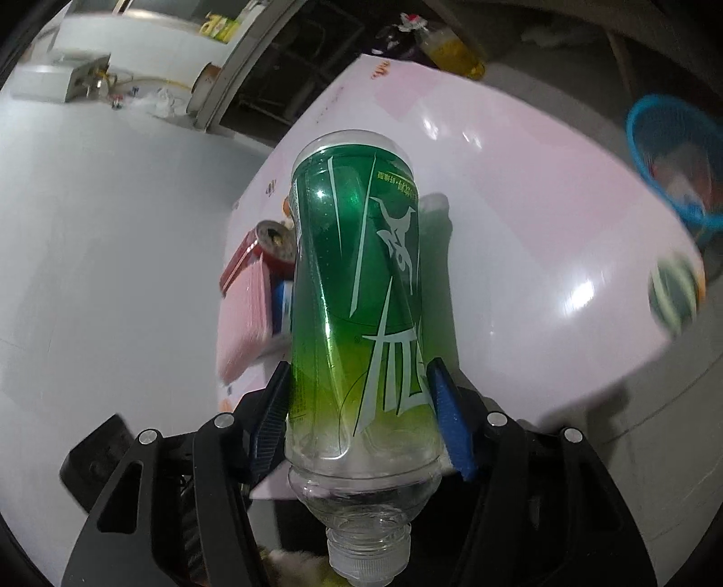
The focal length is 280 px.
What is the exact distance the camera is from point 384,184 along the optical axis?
11.2cm

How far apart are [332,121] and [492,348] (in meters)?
0.361

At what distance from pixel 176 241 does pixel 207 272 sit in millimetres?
127

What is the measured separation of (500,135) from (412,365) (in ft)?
0.450

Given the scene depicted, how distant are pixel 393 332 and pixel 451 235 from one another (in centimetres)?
7.3

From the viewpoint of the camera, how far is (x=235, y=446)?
6.6cm

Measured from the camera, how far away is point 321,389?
9.3 cm

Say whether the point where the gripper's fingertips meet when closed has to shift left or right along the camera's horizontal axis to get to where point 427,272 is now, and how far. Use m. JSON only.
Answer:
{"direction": "right", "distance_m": 0.036}

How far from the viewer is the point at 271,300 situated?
214 mm

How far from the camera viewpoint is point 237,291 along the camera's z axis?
0.217 metres

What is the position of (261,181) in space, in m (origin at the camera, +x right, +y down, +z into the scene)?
(-0.213, -0.254, 0.548)

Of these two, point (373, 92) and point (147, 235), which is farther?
point (147, 235)

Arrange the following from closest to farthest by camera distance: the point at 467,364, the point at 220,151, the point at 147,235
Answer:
the point at 467,364
the point at 147,235
the point at 220,151

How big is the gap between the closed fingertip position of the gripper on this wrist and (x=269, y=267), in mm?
145

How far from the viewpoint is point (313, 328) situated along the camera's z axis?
101 millimetres

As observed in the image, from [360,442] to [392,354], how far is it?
0.107ft

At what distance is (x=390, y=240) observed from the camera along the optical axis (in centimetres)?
10.8

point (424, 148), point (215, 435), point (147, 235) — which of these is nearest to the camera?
point (215, 435)

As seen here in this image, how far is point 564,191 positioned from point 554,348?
7.0cm

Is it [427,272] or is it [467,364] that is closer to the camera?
[467,364]

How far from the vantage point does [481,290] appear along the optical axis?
0.120 meters

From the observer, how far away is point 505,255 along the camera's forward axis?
114 millimetres

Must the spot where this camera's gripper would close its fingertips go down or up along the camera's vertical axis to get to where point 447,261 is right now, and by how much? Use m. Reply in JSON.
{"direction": "up", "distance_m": 0.055}

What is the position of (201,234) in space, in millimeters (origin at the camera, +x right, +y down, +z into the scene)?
(-439, -176, 676)

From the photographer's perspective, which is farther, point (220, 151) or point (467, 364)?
point (220, 151)

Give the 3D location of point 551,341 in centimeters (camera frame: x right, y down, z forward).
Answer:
(7.5, 1.7, 8.9)

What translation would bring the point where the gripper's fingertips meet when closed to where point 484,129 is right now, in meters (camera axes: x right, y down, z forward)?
(0.076, -0.139, 0.007)
